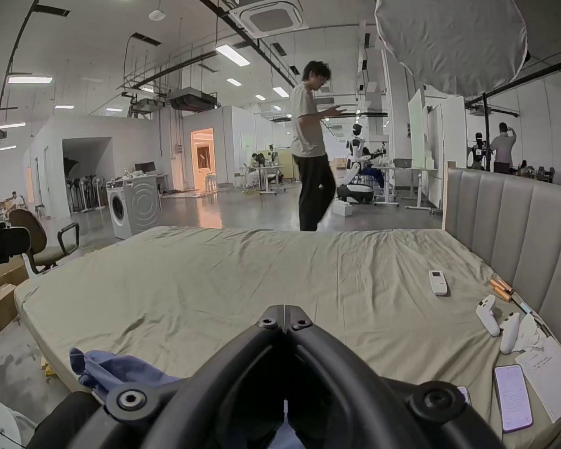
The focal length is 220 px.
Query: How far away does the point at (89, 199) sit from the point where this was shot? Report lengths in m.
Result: 5.361 m.
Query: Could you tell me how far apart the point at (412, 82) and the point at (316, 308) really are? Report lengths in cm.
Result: 657.0 cm.
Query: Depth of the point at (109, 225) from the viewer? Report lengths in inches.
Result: 143.1 in.
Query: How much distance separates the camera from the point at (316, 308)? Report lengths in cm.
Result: 57.8 cm.
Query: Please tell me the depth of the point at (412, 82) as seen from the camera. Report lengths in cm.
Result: 446.5 cm.
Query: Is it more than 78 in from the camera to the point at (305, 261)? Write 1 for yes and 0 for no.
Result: 0
